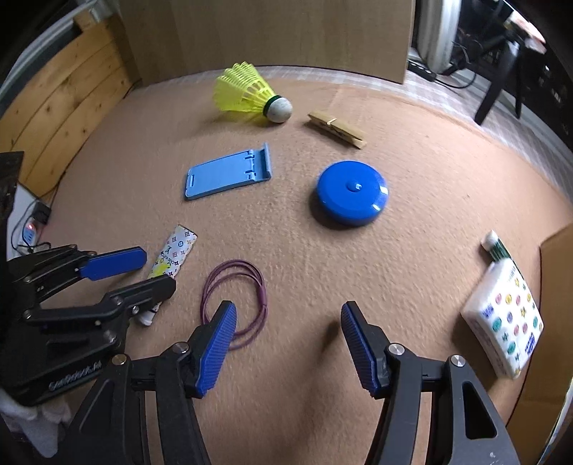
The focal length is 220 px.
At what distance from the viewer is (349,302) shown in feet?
0.371

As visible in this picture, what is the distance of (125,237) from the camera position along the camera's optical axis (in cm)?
17.9

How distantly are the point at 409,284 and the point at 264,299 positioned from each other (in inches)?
3.77

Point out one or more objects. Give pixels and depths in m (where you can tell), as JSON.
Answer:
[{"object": "lighter", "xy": [176, 256], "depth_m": 0.155}, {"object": "tissue pack", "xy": [503, 318]}, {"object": "small green tube", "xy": [496, 247]}]

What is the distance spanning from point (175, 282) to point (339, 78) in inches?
11.67

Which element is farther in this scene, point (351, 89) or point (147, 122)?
point (147, 122)

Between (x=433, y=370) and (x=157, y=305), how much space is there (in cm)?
17.6

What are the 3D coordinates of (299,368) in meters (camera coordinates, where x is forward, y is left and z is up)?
(0.121, -0.007, -0.074)

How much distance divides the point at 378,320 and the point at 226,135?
0.706 ft

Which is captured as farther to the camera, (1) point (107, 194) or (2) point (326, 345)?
(1) point (107, 194)

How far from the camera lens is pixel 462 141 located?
0.160 metres

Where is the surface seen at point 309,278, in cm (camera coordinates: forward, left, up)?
(14.0, -1.4, -1.9)

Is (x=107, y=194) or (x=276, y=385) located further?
(x=107, y=194)

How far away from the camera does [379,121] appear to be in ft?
0.587

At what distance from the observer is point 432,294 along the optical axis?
122 mm

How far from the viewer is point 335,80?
0.220 meters

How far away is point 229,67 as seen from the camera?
0.277m

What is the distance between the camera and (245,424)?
4.37 inches
